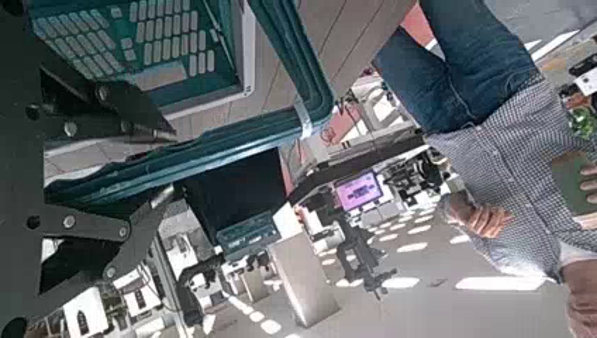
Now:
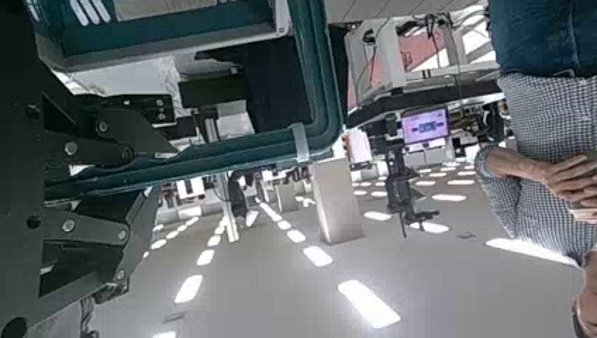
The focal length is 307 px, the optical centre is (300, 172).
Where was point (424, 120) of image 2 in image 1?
[356, 185]
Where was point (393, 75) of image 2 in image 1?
[315, 152]
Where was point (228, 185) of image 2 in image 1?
[177, 291]
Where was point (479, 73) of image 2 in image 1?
[395, 135]
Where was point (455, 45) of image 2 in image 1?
[368, 116]
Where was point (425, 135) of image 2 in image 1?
[361, 199]
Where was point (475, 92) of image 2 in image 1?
[395, 151]
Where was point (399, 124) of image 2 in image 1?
[334, 194]
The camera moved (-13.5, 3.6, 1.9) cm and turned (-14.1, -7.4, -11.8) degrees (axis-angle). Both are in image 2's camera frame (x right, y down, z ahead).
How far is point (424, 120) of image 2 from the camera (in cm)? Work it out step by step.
In image 1: (356, 185)
Lens distortion: small
Corrected for the turn = (356, 185) rotated by (14.1, 7.4, 11.8) degrees = (403, 124)
Shift in x = 403 − 424 = -21 px
Pixels from centre = 403 − 300 = 103 px
Depth = (focal length × move right − pixels from centre × move ahead) ÷ shift = (307 × (-13.5) − 103 × 1.9) ÷ (-21) = (-4144.5 − 195.7) ÷ (-21) = -4340.2 ÷ (-21) = 206.7 cm
